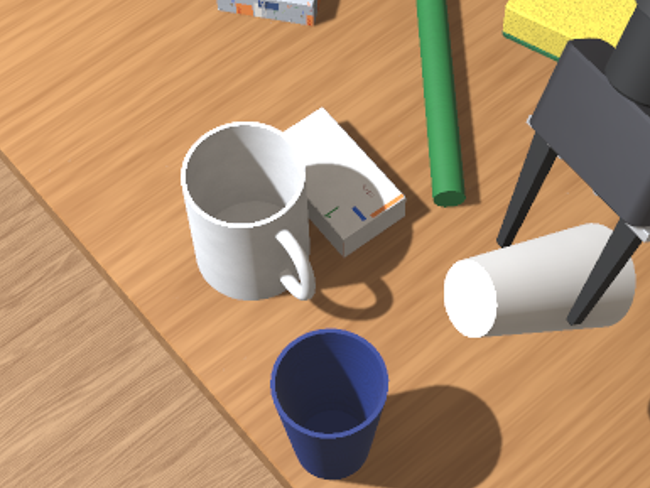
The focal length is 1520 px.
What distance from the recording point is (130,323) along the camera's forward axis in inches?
74.91

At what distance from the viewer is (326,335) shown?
38.95 inches

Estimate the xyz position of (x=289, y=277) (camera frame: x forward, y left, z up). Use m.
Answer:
(1.094, 0.025, -0.024)

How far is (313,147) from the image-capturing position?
3.763ft

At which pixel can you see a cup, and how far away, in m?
(534, 286), 0.888 m

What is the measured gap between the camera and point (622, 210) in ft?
2.74

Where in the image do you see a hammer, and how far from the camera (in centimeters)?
(433, 21), 120.7 centimeters

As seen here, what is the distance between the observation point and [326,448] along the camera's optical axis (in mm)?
975

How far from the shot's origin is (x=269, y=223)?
1026 mm

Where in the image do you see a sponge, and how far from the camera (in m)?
[566,5], 1.193 m

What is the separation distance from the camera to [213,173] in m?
1.10

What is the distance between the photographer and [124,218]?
1155mm
